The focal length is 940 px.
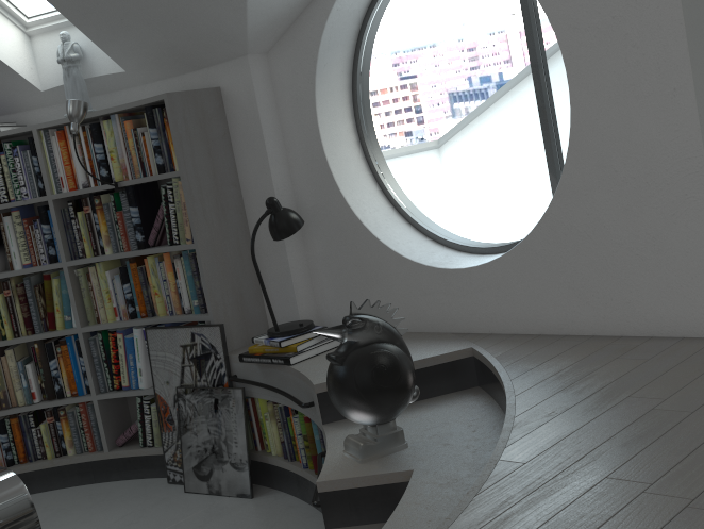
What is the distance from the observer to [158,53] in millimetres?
4957

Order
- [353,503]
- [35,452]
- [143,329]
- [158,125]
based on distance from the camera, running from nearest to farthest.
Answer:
[353,503] < [158,125] < [143,329] < [35,452]

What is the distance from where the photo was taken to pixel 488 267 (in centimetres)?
412

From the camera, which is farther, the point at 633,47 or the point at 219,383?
the point at 219,383

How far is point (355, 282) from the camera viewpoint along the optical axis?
15.6 feet

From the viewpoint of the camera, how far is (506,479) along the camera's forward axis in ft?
8.26

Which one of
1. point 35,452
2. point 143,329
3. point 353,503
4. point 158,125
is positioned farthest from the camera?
point 35,452

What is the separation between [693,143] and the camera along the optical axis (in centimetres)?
332

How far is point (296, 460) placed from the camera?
4.65 metres

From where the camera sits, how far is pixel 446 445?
3393mm

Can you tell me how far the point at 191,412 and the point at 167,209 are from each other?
3.50 ft

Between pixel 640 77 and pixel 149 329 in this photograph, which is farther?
pixel 149 329

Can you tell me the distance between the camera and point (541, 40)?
37.0 metres

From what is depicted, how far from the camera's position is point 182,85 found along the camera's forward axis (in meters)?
5.16

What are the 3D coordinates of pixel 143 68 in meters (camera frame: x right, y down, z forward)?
(-1.14, -1.07, 5.14)

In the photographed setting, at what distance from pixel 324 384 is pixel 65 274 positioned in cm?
208

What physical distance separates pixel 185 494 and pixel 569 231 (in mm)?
2517

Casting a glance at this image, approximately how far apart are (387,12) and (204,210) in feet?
98.6

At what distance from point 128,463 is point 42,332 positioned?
89cm

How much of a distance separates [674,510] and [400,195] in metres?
19.5

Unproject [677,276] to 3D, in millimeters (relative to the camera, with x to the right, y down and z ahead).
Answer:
(1219, 44, 3490)

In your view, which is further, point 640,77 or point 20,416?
point 20,416

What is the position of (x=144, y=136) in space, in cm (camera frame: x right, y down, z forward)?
(-109, -67, 496)
